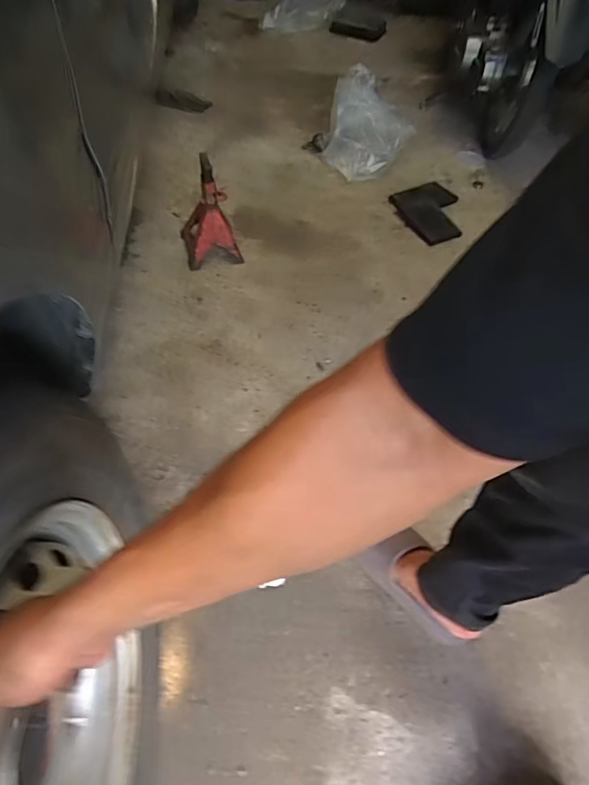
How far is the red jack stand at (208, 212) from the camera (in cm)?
133.9
